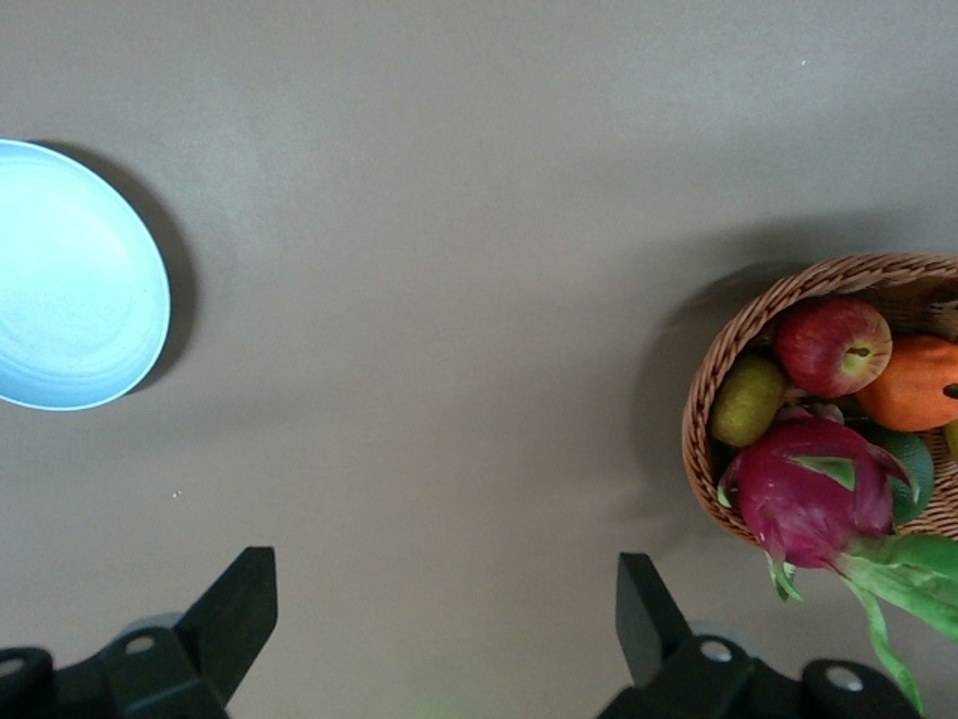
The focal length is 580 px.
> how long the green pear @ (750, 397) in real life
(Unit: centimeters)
Roughly 6.8 centimeters at its longest.
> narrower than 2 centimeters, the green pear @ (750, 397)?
no
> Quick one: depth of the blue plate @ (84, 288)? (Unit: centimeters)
Maybe 44.0 centimeters.
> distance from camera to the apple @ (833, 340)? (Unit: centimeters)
I'd estimate 39.2 centimeters.
